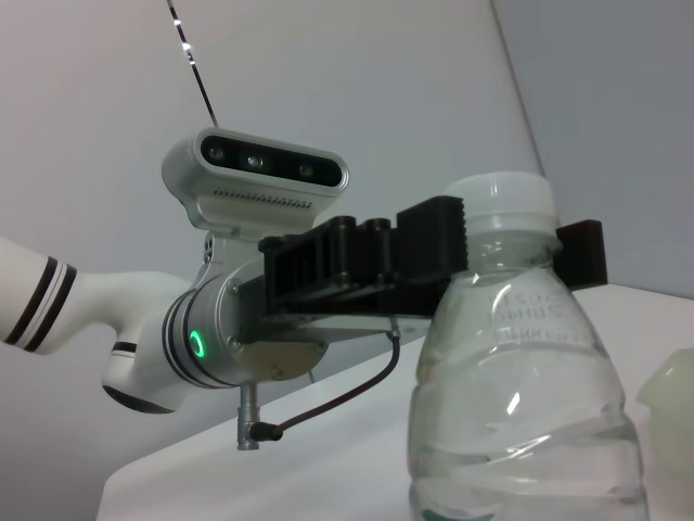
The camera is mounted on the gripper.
| point (254, 228) distance to camera | 31.6 cm |
| camera distance point (9, 70) minus point (645, 364) | 12.9 cm |
| point (195, 114) depth value | 74.7 cm |
